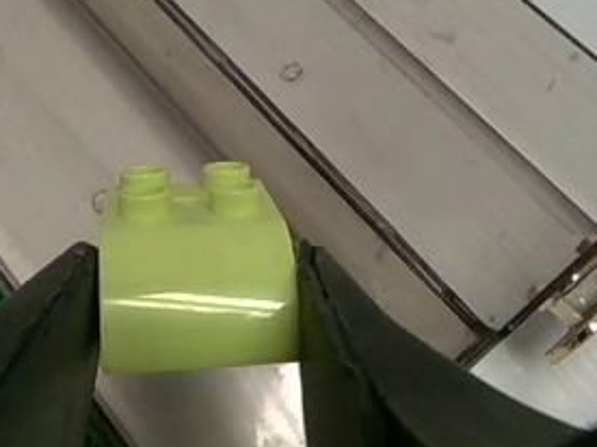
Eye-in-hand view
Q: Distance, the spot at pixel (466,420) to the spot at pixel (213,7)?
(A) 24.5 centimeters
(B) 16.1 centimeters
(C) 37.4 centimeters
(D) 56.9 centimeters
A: (A)
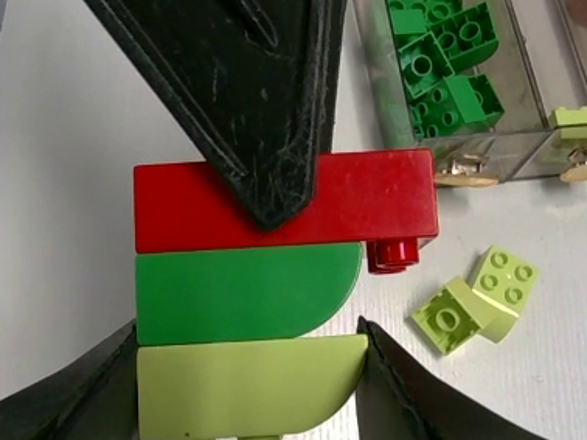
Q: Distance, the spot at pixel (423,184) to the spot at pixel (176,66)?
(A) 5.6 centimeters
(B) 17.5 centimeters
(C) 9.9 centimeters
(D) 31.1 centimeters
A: (A)
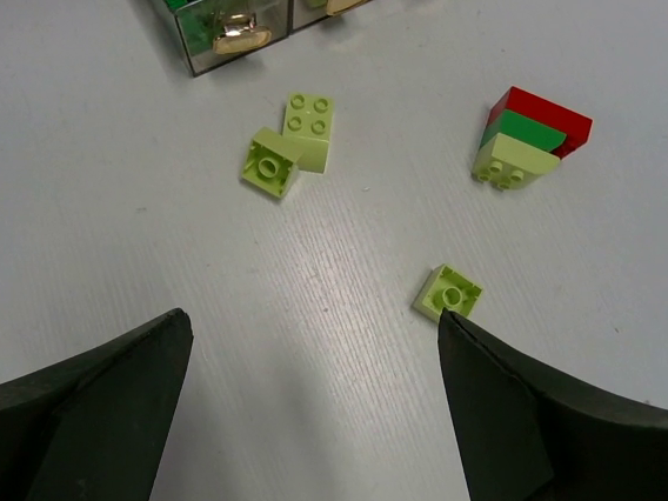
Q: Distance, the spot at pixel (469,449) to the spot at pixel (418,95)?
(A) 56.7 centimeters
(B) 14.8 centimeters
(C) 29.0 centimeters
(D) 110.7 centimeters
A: (C)
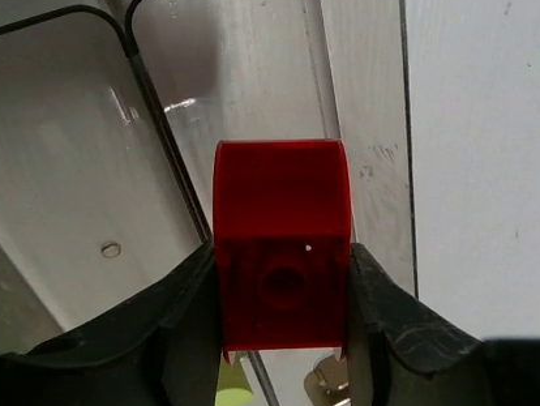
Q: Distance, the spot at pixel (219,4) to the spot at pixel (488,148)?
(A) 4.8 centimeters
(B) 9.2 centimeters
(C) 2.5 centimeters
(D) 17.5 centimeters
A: (D)
